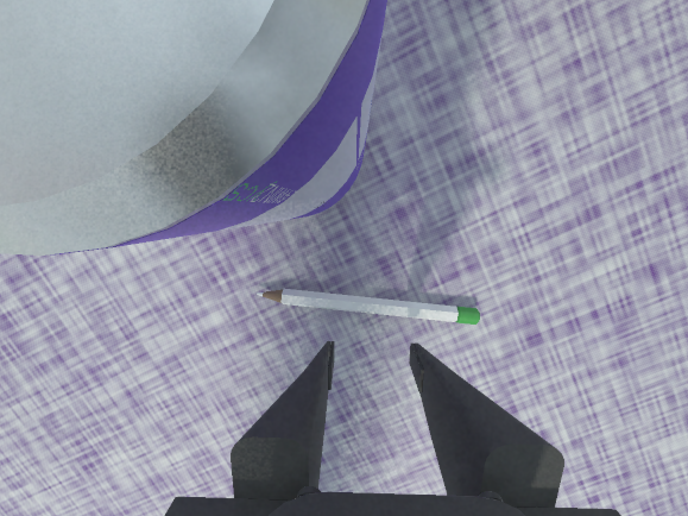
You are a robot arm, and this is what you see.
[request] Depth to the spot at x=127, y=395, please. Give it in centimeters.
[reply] About 16.3 cm
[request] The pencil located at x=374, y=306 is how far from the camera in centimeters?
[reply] About 14.0 cm
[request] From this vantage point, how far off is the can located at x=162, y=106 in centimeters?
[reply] About 2.0 cm
